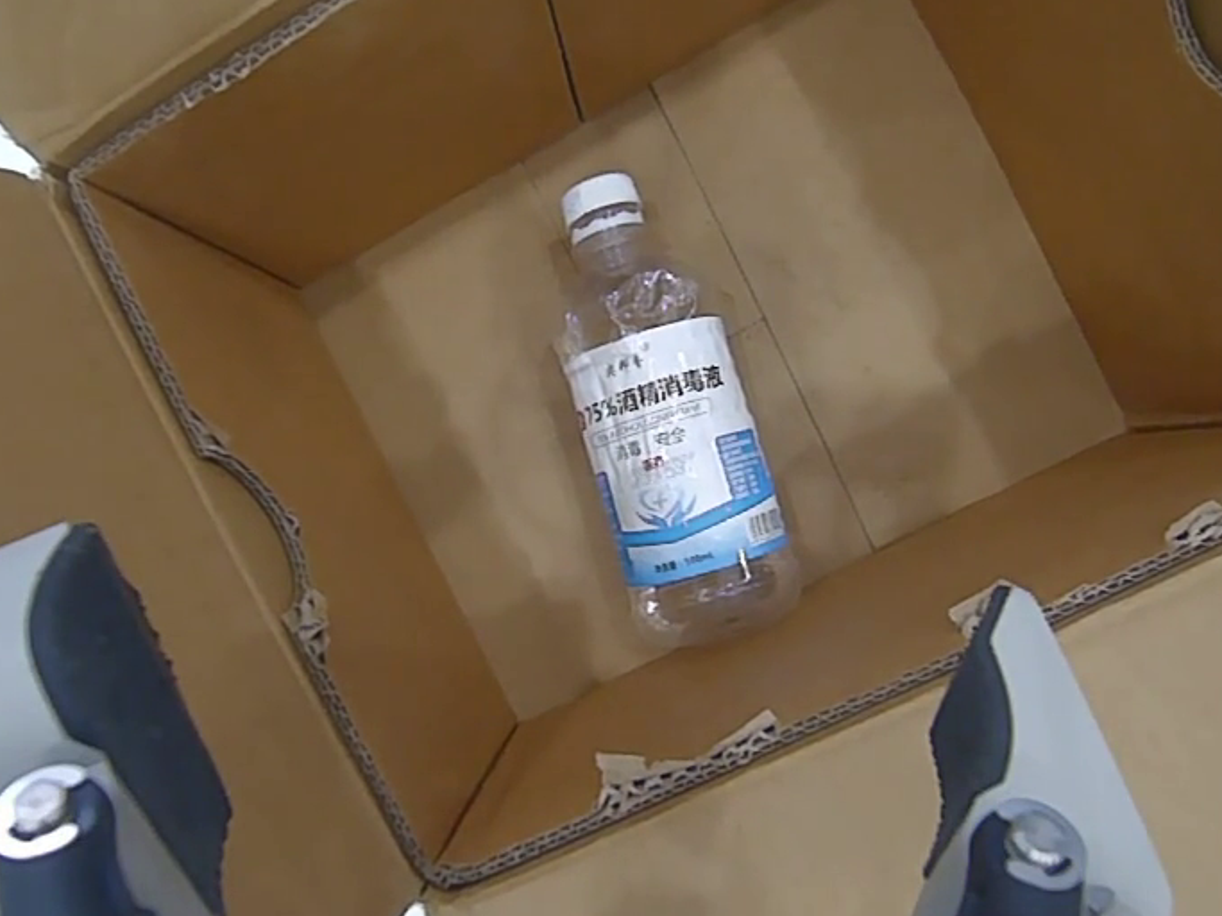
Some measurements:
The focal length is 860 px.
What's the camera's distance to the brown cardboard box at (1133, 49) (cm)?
Depth: 24.3cm.
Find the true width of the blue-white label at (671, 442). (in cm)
I'd estimate 6.1cm.
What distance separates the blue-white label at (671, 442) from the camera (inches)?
About 12.2in from the camera.
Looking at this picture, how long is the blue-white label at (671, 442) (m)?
It's 0.090m long.
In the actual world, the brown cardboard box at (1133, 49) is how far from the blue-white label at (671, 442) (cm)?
Approximately 18.2cm.
